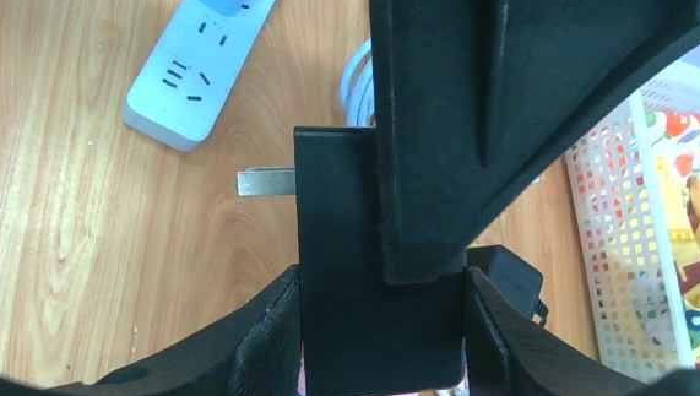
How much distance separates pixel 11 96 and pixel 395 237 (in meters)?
0.246

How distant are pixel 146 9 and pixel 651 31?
29.9cm

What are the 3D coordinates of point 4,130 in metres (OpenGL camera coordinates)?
(-0.168, 0.033, -0.277)

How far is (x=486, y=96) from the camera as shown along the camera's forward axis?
109 mm

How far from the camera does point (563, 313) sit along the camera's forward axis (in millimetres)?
447

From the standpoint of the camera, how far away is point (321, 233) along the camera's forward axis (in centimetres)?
13.2

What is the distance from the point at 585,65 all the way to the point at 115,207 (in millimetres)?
256

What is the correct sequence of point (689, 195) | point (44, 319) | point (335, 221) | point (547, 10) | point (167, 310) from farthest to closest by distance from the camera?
point (689, 195), point (167, 310), point (44, 319), point (335, 221), point (547, 10)

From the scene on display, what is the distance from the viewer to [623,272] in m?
0.416

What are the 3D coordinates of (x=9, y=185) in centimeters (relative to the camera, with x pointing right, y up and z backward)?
(-16.3, 0.6, -27.2)

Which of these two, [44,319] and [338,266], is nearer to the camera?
[338,266]

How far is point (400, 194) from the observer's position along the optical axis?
4.71 inches

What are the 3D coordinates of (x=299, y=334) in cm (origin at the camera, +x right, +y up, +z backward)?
(-1.2, -3.3, -12.9)

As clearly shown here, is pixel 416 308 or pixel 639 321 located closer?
pixel 416 308

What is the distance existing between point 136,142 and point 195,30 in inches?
2.80

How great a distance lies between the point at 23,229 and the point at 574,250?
1.380ft

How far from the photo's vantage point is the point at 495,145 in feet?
0.374

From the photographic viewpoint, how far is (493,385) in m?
0.082

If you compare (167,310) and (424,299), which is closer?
(424,299)

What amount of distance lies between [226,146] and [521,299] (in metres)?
0.197

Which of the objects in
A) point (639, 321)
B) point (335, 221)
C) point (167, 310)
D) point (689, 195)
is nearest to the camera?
point (335, 221)

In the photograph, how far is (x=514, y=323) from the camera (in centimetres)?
9.8

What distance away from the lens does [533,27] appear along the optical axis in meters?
0.105
